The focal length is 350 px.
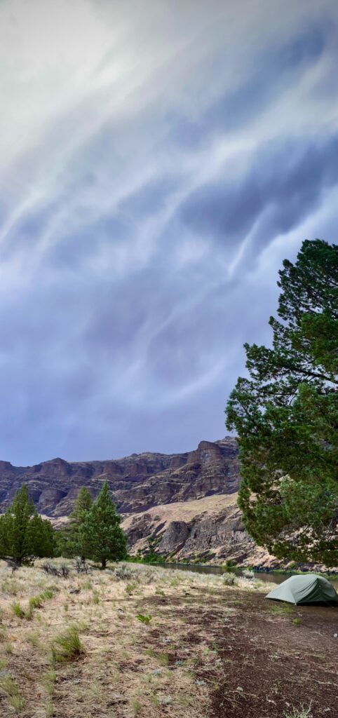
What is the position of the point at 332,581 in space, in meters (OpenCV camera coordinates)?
(20.31, 27.62, 43.44)

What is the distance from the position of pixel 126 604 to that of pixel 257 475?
20.7 ft

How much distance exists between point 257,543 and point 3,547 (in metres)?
26.4

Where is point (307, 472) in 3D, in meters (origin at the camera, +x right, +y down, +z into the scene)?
(4.73, 3.90, 11.97)

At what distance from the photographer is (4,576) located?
18422 millimetres

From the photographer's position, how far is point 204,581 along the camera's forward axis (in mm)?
21500

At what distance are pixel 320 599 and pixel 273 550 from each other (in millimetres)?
4162

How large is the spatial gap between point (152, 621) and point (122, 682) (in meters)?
4.44

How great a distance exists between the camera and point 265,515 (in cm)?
1277

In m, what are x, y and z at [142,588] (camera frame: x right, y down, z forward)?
(-1.22, 10.41, 15.88)

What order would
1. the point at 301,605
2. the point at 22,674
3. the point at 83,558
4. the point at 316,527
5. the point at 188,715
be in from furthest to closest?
the point at 83,558, the point at 301,605, the point at 316,527, the point at 22,674, the point at 188,715

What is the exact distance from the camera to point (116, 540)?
94.1ft

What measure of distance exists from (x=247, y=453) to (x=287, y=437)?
1810 mm

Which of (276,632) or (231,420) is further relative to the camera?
(231,420)

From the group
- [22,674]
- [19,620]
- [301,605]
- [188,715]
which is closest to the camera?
[188,715]

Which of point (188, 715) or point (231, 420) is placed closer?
point (188, 715)

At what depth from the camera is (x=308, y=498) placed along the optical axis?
10992mm

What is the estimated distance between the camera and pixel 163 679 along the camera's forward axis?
18.0 feet

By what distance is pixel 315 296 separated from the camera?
17.1 meters

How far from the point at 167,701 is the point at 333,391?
1162 cm

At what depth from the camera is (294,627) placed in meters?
9.81

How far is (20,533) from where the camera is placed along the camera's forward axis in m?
28.9

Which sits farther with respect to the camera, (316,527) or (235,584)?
(235,584)
